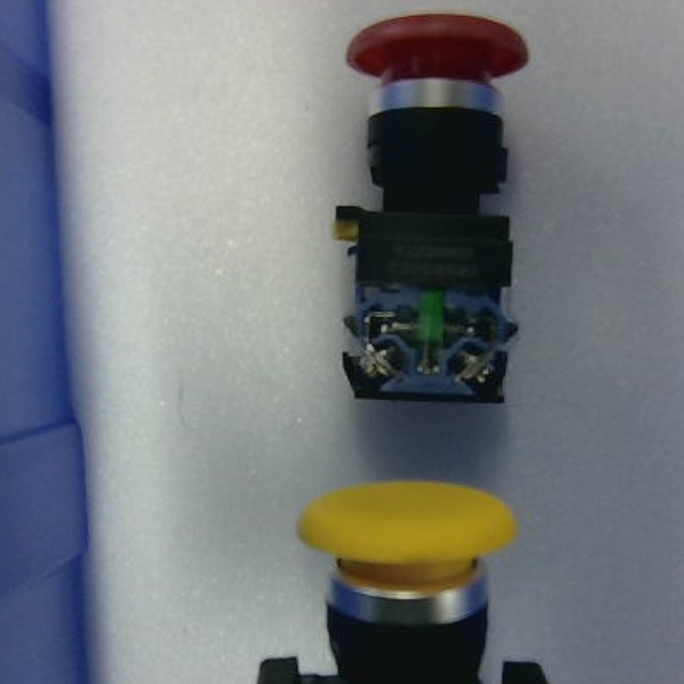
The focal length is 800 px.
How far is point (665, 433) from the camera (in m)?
0.202
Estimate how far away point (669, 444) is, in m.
0.202
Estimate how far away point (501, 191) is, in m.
0.197
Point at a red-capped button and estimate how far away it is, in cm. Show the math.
Pixel: (461, 47)
Edges: (348, 48), (527, 48)
Span in the image = 527 - 348 = 179 px
True span ≈ 3.7 cm
Depth = focal length × true span / span in the image = 800 × 3.7 / 179 = 16.5 cm
